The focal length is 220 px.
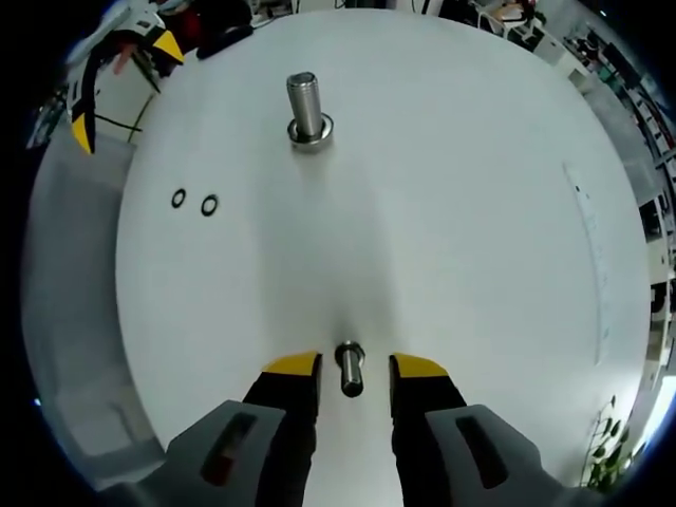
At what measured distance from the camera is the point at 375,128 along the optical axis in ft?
0.553

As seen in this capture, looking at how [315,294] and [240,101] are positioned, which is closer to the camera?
[315,294]

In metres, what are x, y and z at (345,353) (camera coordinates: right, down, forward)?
(0.000, 0.059, 0.132)

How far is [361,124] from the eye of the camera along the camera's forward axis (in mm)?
169

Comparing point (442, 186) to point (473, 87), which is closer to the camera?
point (442, 186)

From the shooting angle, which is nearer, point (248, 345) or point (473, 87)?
point (248, 345)

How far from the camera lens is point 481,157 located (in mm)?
166

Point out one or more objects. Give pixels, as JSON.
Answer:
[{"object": "ring", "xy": [329, 131]}, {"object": "small bolt", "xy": [349, 370]}]

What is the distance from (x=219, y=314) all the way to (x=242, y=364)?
4.1cm

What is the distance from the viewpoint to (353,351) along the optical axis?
13.7 centimetres

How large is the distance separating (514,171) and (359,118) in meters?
0.161

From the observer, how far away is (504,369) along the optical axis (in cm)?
13.5

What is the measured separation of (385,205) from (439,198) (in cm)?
4.5

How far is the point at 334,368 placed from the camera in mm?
138

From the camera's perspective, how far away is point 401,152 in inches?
6.47

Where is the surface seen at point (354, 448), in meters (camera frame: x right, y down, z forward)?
(0.007, 0.145, 0.126)

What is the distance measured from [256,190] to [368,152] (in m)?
0.093

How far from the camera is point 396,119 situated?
0.561 feet
